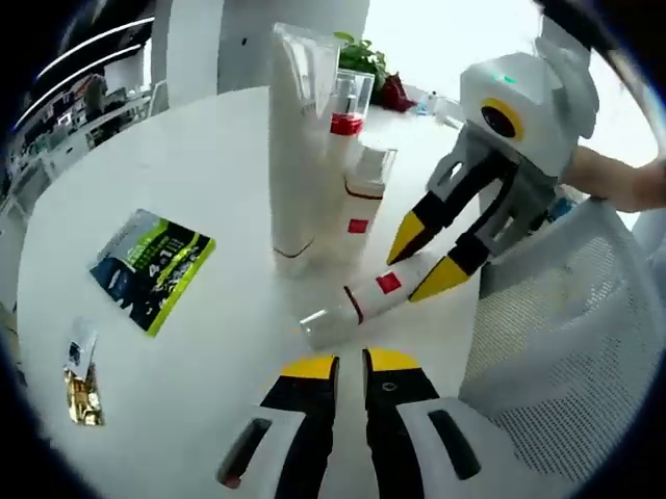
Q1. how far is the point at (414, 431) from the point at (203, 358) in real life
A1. ~156 millimetres

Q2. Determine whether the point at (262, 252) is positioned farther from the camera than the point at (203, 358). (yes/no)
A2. Yes

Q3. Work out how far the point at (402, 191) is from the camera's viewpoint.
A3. ~336 millimetres

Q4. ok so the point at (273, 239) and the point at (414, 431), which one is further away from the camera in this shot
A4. The point at (273, 239)

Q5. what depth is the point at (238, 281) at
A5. ~183 millimetres

